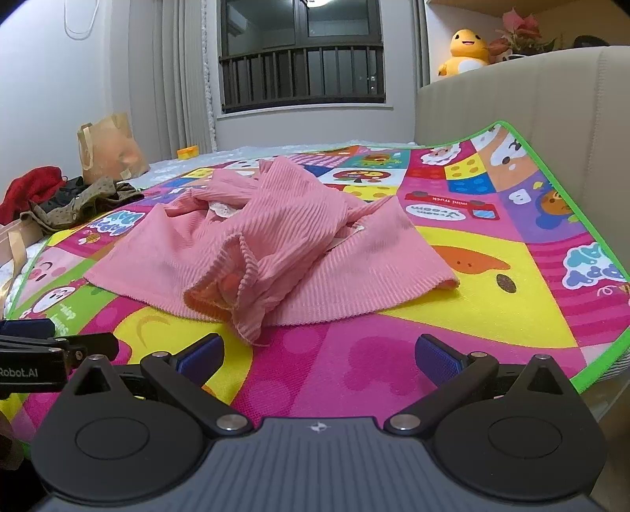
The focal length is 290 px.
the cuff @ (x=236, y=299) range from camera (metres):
0.169
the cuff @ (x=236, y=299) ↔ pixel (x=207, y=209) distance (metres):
0.279
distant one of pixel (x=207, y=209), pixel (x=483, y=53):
pixel (x=483, y=53)
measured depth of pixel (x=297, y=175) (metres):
0.391
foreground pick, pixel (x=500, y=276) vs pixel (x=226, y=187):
pixel (x=500, y=276)
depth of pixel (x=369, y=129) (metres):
2.194
